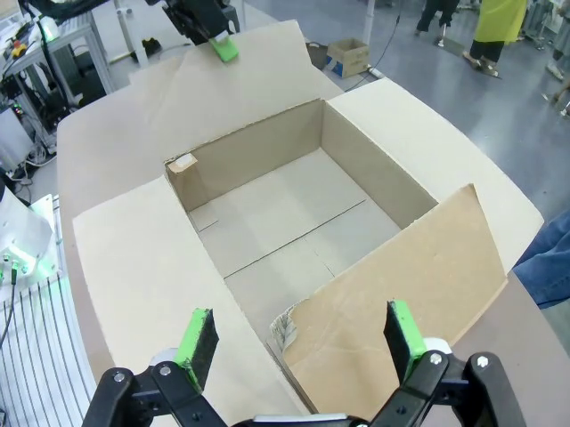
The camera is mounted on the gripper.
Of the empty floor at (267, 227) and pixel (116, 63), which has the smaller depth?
empty floor at (267, 227)
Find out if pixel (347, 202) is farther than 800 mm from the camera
No.
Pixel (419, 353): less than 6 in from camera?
Yes.
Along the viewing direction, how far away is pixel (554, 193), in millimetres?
1563
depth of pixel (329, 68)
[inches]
79
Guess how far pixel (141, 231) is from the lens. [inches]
13
